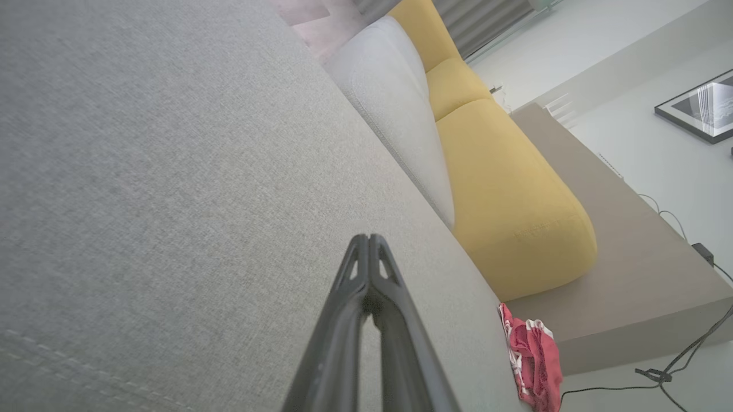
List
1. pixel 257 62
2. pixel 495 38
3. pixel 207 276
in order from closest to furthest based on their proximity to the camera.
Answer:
pixel 207 276
pixel 257 62
pixel 495 38

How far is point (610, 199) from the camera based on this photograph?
1.029 m

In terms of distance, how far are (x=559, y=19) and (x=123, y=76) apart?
352.1 centimetres

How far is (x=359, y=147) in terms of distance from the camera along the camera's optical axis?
39.5 cm

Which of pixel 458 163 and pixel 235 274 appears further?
pixel 458 163

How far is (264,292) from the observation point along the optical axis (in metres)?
0.189

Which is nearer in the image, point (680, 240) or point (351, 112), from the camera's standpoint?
point (351, 112)

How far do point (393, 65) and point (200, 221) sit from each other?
1.069 metres

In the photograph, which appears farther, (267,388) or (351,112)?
(351,112)

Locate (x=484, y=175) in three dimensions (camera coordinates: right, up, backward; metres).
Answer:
(0.450, 0.164, -1.067)

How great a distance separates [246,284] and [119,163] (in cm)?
9.9

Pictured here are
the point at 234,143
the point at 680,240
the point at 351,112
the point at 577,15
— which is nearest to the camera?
the point at 234,143

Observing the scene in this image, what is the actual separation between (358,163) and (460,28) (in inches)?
151.92

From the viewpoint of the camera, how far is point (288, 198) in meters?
0.235

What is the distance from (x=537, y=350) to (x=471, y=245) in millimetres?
375

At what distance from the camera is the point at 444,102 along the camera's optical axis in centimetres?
183.4

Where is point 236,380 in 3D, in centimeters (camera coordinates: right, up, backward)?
(-7.7, -9.6, -16.3)

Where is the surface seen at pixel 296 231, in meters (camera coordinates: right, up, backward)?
(-0.057, -0.011, -0.228)

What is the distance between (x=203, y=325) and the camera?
157 mm

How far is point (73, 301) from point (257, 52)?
0.282 meters

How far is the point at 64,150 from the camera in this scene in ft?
0.433

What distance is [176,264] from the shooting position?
0.155 meters

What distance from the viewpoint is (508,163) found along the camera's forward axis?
1.030m
